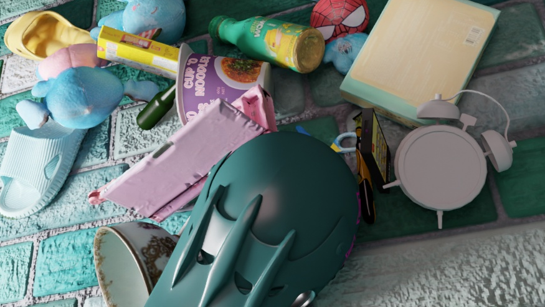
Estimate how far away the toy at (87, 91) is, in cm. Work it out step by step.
Edge pixels: (16, 109), (158, 87)
Physical span across the view ≈ 23.5 cm
Apparent span = √((158 − 16)² + (109 − 87)²) = 144 px
Focal length ≈ 570 px
Depth = focal length × physical span / apparent span = 570 × 23.5 / 144 = 93.0 cm
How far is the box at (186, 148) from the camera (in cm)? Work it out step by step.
Edge pixels: (98, 204), (259, 85)
Physical span across the view ≈ 26.6 cm
Apparent span = √((259 − 98)² + (204 − 85)²) = 200 px
Depth = focal length × physical span / apparent span = 570 × 26.6 / 200 = 75.8 cm
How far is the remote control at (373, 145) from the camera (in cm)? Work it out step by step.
Edge pixels: (361, 119), (388, 190)
Physical span across the view ≈ 9.2 cm
Apparent span = √((388 − 361)² + (190 − 119)²) = 76 px
Depth = focal length × physical span / apparent span = 570 × 9.2 / 76 = 69.0 cm
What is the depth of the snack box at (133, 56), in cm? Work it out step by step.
Edge pixels: (97, 40), (178, 64)
Physical span across the view ≈ 13.5 cm
Apparent span = √((178 − 97)² + (64 − 40)²) = 84 px
Depth = focal length × physical span / apparent span = 570 × 13.5 / 84 = 91.6 cm
